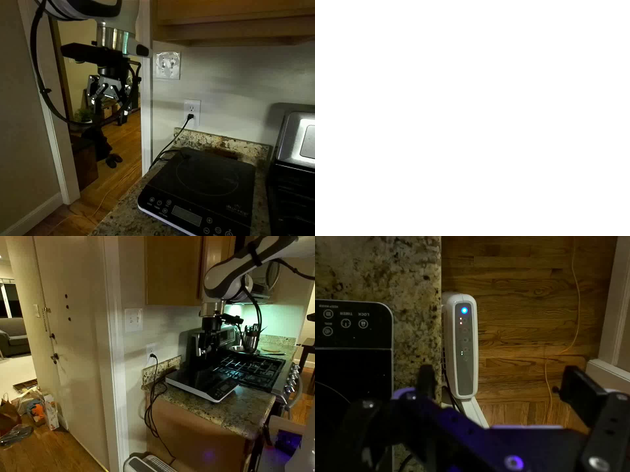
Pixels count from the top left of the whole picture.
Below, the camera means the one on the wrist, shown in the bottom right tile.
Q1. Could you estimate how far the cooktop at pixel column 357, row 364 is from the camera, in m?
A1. Approximately 0.37 m.

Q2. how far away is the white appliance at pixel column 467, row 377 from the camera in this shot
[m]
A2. Approximately 1.00 m.

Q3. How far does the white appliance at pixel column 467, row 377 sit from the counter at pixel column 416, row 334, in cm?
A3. Approximately 61 cm.

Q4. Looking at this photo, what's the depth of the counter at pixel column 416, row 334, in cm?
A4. Approximately 41 cm.

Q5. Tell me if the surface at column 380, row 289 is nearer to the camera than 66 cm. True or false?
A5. True.

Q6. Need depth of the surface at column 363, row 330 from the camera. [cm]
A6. Approximately 37 cm.

